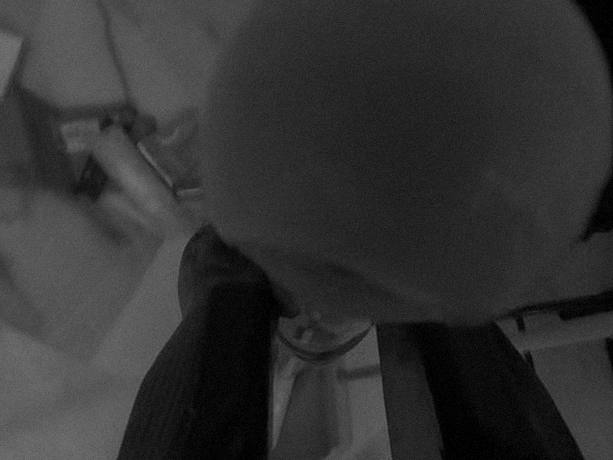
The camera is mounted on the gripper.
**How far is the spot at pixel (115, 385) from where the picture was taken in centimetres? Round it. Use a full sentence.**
The depth of the spot at pixel (115, 385) is 76 cm.

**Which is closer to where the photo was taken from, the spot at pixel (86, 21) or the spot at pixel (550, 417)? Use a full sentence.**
Of the spot at pixel (86, 21) and the spot at pixel (550, 417), nearest the camera position is the spot at pixel (550, 417).

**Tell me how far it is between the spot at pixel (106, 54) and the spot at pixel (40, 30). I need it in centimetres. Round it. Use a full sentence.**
distance from the spot at pixel (106, 54) to the spot at pixel (40, 30) is roughly 11 cm

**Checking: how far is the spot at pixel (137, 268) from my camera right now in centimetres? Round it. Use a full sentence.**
The picture puts the spot at pixel (137, 268) at a depth of 83 cm.

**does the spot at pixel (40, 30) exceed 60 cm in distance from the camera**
yes

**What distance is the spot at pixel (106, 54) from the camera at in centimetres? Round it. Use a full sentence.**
The spot at pixel (106, 54) sits 91 cm from the camera.

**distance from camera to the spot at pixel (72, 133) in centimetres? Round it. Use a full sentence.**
The spot at pixel (72, 133) lies at roughly 83 cm from the camera.

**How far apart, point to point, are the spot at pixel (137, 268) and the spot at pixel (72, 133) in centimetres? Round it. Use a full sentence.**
Measured in 3D, the distance from the spot at pixel (137, 268) to the spot at pixel (72, 133) is 24 cm.

